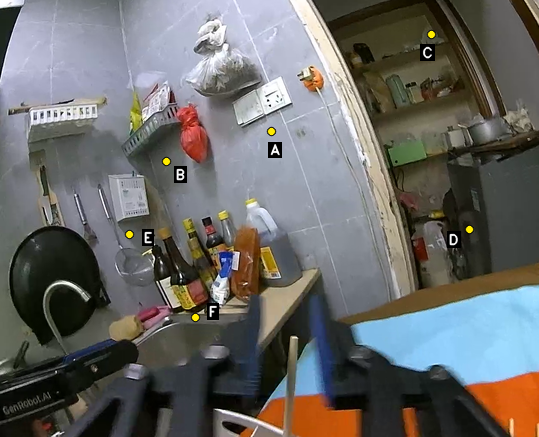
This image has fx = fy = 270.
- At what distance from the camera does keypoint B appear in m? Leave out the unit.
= 0.94
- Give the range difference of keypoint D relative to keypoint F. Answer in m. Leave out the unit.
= 0.36
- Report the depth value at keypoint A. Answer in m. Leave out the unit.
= 0.72
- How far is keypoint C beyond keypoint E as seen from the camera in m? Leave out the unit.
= 0.45
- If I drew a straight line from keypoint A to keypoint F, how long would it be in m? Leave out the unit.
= 0.57
